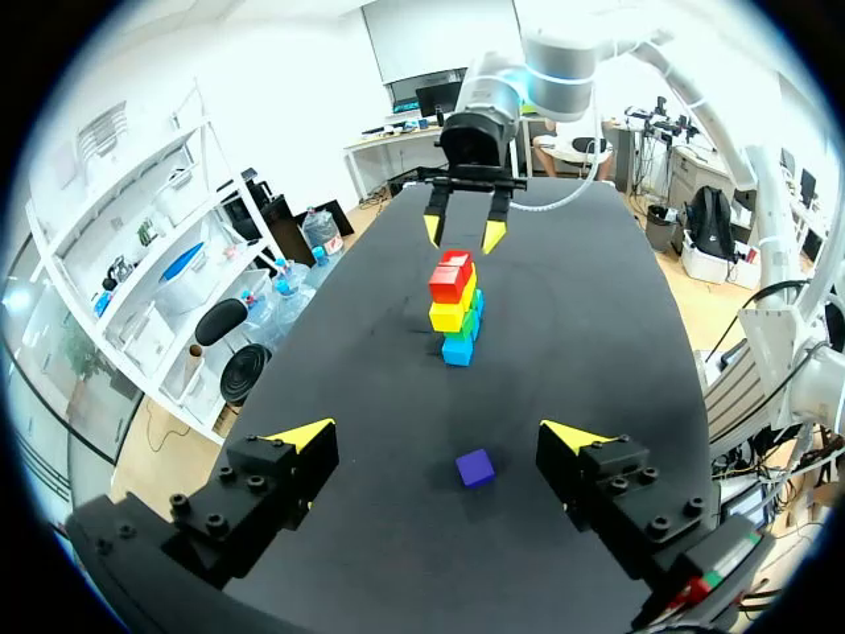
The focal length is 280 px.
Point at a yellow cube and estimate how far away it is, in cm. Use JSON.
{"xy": [446, 316], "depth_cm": 30.3}
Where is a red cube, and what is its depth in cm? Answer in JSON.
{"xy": [446, 283], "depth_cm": 29.0}
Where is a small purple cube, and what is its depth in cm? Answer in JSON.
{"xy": [473, 465], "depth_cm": 24.1}
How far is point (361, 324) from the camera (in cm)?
44.8
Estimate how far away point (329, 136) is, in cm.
224.0
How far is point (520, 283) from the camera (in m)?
0.44
